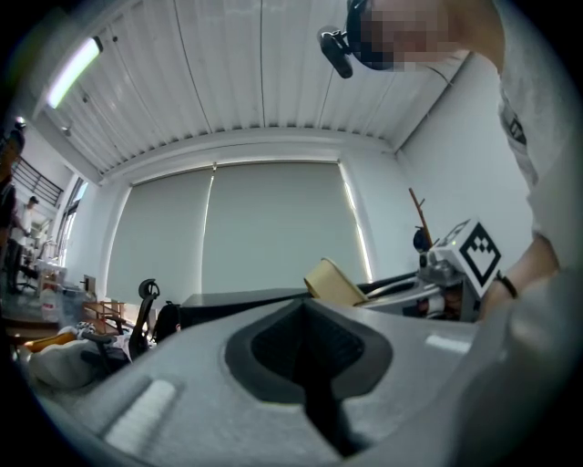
Of the point at <278, 220> and the container @ <336, 283>, the camera is farther from the point at <278, 220>.
The camera is separated from the point at <192, 182> by 1.60 meters.
Relative to the camera, the point at <222, 140> sits at a depth of 1.52 meters.
The picture puts the point at <187, 164> at a depth of 1.59 meters.
The container @ <336, 283> lies at a distance from the point at <301, 194> of about 1.62 meters.
Taking depth into account, the point at <222, 140> and the point at <192, 182> are 0.73 meters apart.
The additional distance from the camera to the point at <318, 134>, beyond the point at <191, 246>, is 0.39 meters.
